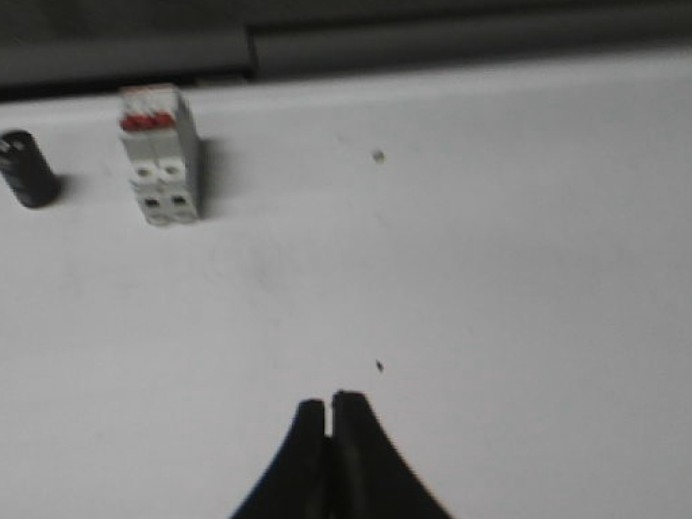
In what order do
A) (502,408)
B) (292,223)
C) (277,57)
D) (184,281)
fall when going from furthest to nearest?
1. (277,57)
2. (292,223)
3. (184,281)
4. (502,408)

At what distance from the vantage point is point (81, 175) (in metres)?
0.475

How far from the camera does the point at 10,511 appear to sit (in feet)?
1.095

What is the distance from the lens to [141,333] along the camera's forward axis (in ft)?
1.300

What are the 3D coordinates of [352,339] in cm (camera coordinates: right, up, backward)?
(0.4, -4.7, -38.9)

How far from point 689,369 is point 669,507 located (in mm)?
82

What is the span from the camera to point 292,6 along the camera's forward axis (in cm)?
46.4

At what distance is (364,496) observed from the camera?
0.080 meters

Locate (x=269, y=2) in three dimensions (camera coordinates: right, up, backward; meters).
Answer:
(-0.053, 0.177, -0.460)

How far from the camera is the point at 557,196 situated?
456 millimetres

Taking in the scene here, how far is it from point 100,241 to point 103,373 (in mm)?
100

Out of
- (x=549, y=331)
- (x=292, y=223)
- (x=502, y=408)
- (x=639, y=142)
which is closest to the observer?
(x=502, y=408)

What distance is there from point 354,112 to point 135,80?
17.5 centimetres

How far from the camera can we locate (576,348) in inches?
15.15

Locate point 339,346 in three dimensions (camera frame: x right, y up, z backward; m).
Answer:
(-0.004, -0.051, -0.387)

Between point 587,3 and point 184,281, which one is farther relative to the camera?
point 587,3

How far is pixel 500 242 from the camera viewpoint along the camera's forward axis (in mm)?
433

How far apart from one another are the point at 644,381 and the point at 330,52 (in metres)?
0.324

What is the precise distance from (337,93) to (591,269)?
233 mm

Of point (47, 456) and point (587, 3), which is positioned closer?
point (47, 456)

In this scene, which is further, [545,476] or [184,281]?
[184,281]

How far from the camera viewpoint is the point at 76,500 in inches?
13.24

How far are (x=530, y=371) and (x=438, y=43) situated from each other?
27.5 cm
